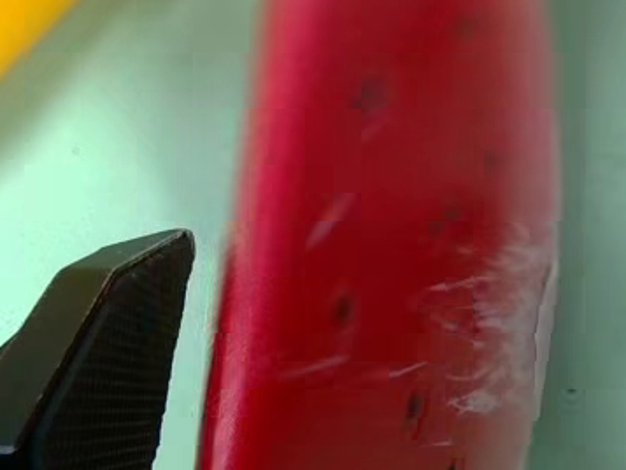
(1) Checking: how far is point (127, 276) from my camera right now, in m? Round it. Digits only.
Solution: 0.08
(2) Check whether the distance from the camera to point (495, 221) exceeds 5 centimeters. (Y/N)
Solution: Y
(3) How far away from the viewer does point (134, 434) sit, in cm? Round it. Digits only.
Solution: 8
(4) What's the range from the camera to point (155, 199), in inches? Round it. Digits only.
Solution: 5
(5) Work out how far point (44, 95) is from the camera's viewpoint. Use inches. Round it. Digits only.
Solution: 5
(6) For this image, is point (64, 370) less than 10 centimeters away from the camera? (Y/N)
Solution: Y
